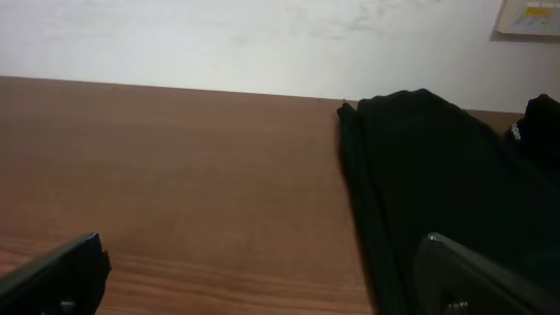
**Question:** Forward gap along the gripper's axis between gripper tips and the black cloth at (445, 181) (mm)? Number only.
**Answer:** 261

**Question:** For alignment with the black cloth at (445, 181), is a left correction of the hand required?
**Answer:** no

